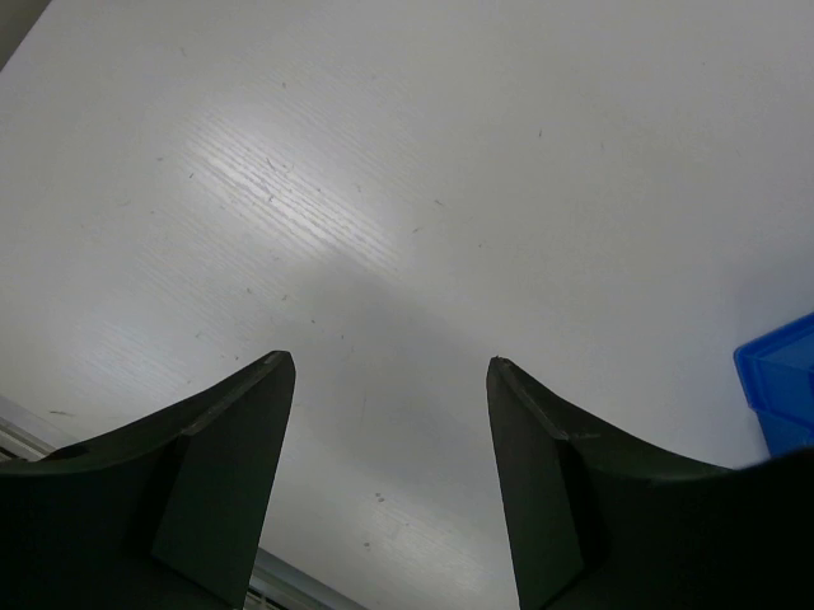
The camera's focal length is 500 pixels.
The distance from the gripper fingertips to the blue compartmented plastic tray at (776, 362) is what?
371 mm.
